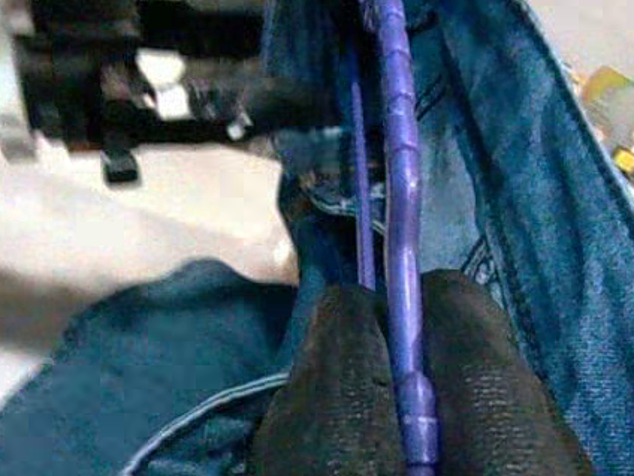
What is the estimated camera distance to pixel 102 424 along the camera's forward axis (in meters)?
0.26

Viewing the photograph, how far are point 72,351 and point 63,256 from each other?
0.12 m

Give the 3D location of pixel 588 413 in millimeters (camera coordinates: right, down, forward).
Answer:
(49, 32, 108)

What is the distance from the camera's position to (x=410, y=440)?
0.218ft

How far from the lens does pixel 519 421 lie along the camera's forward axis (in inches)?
2.38

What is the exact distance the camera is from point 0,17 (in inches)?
7.41

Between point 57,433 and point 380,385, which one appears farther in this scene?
point 57,433

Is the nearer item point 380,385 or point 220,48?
point 380,385

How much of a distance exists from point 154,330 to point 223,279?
54 millimetres

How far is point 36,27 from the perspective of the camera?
0.19 meters

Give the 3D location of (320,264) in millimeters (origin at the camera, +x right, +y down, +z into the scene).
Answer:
(1, 10, 234)

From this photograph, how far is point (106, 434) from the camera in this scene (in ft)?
0.82

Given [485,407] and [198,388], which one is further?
[198,388]

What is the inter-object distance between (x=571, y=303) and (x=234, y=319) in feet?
0.74

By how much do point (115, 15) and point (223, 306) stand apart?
168mm

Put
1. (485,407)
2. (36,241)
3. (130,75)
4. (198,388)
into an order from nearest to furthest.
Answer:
(485,407) < (130,75) < (198,388) < (36,241)

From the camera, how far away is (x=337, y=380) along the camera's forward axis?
0.213 feet

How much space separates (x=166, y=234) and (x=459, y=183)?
13.61 inches

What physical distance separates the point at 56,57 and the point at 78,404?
0.14 m

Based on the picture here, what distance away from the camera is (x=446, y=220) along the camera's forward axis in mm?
162

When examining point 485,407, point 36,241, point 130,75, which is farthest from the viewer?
point 36,241

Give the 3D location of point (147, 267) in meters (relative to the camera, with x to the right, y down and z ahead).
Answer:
(-0.117, 0.020, 0.421)

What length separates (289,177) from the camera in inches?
9.62
